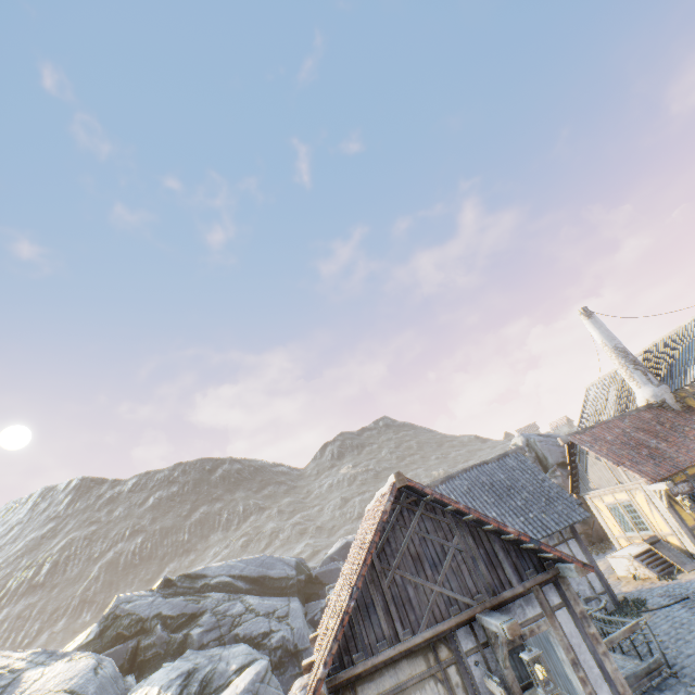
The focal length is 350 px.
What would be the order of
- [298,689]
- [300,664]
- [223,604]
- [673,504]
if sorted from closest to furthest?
[298,689] < [673,504] < [300,664] < [223,604]

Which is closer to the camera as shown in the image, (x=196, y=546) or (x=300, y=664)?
(x=300, y=664)

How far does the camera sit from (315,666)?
24.2ft

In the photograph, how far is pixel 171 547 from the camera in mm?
77562

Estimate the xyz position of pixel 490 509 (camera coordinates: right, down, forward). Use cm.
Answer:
(560, 637, 1363)

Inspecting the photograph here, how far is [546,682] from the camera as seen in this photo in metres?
5.75

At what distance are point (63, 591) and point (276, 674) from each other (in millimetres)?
79581

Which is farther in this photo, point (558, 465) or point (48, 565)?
point (48, 565)

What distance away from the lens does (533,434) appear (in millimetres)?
26859

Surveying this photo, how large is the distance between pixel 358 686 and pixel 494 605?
124 inches

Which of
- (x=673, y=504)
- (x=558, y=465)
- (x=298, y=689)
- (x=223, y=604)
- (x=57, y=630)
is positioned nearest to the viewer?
(x=298, y=689)

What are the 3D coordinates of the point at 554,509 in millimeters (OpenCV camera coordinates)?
(7795, 6117, 13094)

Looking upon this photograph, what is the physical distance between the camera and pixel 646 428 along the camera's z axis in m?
17.1

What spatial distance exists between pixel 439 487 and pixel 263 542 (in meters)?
65.8

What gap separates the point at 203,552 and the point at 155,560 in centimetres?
1014

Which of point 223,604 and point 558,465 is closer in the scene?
point 223,604

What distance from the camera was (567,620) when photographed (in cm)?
745

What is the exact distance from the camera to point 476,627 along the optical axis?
289 inches

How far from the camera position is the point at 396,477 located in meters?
7.88

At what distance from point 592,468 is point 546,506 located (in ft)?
18.9

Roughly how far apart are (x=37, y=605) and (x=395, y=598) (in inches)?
3704

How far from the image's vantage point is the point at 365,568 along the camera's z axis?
701 cm

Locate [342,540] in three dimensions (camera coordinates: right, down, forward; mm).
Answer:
(-472, 18634, 33594)
